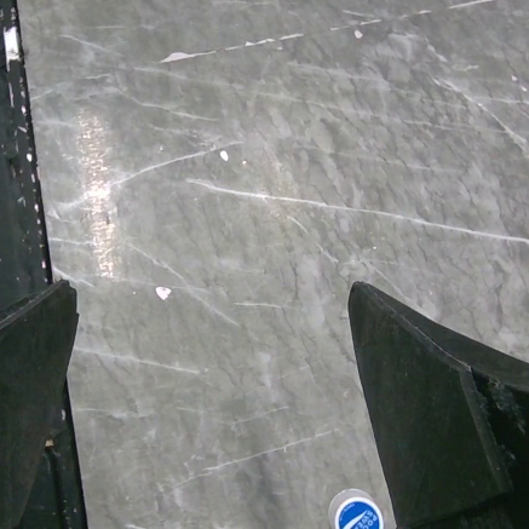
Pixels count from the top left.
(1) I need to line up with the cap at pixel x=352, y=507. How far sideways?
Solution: 8.0cm to the right, approximately.
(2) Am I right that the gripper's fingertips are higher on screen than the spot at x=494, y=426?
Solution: Yes.
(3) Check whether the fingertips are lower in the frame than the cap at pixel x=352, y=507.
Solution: No.
